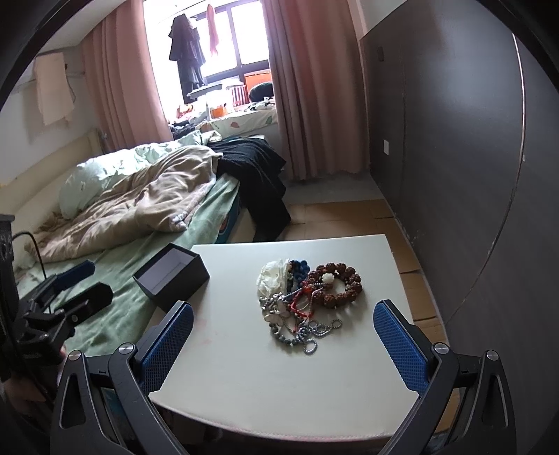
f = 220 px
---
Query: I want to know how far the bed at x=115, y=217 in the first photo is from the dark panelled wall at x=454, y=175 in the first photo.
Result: 1.164 m.
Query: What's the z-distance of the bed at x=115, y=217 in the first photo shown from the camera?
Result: 0.584 m.
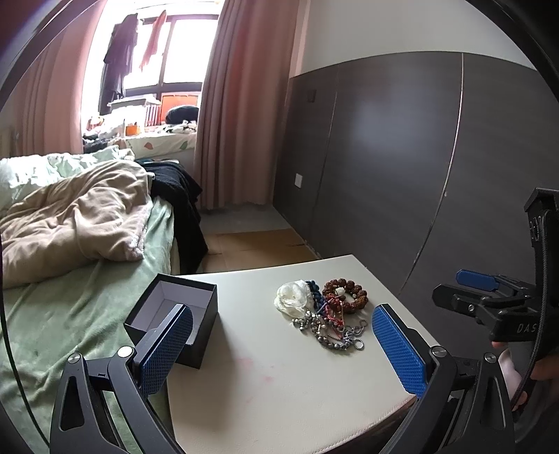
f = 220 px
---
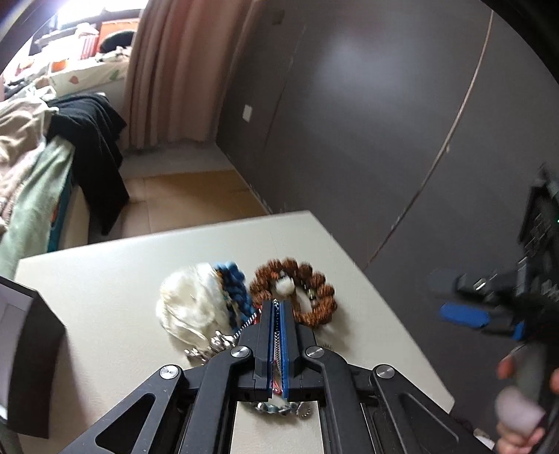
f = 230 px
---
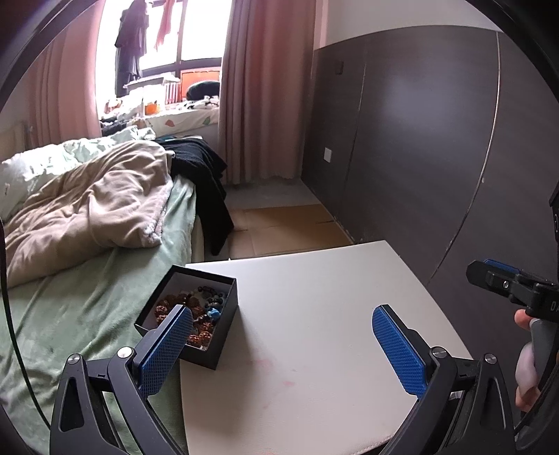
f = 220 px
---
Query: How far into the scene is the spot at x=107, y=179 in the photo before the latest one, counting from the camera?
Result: 0.665 m.
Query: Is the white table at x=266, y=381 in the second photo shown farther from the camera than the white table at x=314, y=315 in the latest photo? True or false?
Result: False.
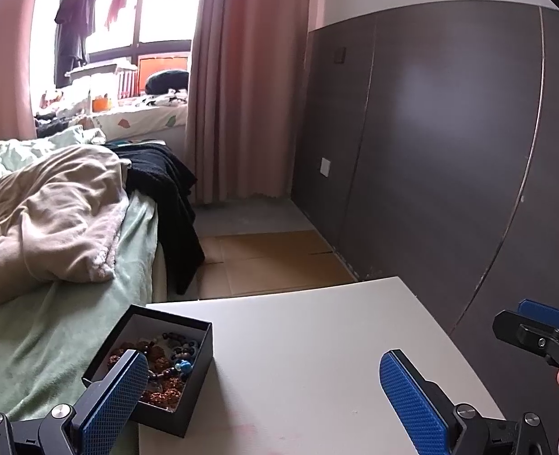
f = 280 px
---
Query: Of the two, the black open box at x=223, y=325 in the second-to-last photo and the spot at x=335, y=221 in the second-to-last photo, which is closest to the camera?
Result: The black open box at x=223, y=325 in the second-to-last photo.
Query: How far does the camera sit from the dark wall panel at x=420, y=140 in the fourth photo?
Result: 0.625 m.
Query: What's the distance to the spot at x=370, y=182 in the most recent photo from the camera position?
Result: 1.096 m.
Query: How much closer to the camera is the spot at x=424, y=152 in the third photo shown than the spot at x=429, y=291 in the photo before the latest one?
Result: 0.200 m.
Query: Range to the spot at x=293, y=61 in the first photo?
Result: 1.104 m.
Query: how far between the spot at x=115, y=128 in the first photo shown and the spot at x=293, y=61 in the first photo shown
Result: 1.816 m.
